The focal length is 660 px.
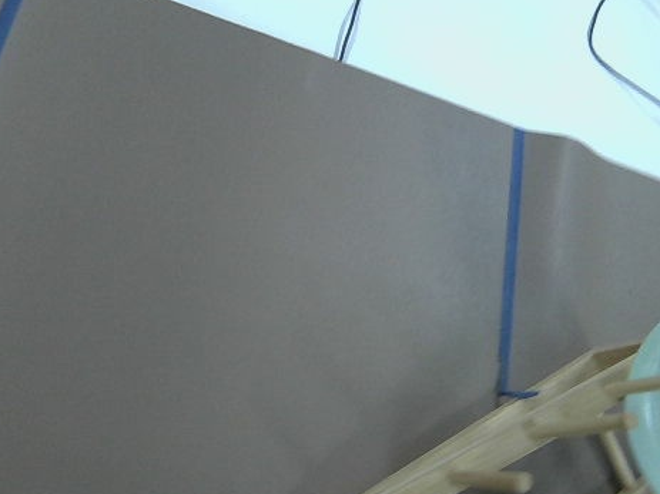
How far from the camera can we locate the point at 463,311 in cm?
49.5

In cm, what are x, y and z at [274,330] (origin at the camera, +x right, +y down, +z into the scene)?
(-3.7, 5.6, 44.2)

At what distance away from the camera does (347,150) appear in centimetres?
50.1

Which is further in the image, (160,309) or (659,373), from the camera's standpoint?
(160,309)

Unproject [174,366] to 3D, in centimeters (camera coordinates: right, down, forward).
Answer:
(-9.8, 7.5, 41.3)

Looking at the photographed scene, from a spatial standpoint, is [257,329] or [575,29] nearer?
[257,329]

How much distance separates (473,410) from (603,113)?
1.409 ft

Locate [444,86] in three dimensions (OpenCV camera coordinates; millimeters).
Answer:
(115, -162, 674)

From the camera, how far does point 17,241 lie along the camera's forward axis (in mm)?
403

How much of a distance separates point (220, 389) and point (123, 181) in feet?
0.494

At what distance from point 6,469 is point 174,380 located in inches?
4.12

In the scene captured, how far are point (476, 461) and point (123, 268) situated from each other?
0.835ft

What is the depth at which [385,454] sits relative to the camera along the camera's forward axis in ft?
1.451

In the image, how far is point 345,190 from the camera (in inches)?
19.32

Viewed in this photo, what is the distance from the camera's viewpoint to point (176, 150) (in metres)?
0.454

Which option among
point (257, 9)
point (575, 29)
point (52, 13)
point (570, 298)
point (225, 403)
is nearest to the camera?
point (225, 403)

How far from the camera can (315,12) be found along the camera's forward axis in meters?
0.615

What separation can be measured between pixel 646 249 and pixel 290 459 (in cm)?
36.1

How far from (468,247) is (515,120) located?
0.783 ft

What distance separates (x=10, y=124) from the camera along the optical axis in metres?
0.421

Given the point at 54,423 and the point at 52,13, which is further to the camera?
the point at 52,13

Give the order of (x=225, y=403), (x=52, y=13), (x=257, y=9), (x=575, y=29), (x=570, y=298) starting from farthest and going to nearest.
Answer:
1. (x=575, y=29)
2. (x=257, y=9)
3. (x=570, y=298)
4. (x=52, y=13)
5. (x=225, y=403)

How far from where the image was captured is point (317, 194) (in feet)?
1.580
